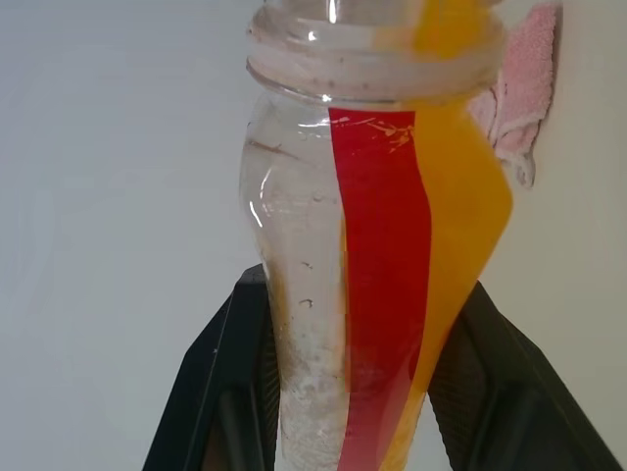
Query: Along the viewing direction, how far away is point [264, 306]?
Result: 7.2 centimetres
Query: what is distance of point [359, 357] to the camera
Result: 6.9 centimetres
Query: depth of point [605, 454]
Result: 5.8 centimetres
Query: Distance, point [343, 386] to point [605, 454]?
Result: 4.2 centimetres
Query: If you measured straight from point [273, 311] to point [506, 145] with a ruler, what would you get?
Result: 38.8 centimetres
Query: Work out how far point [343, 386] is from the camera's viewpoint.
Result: 7.3 centimetres
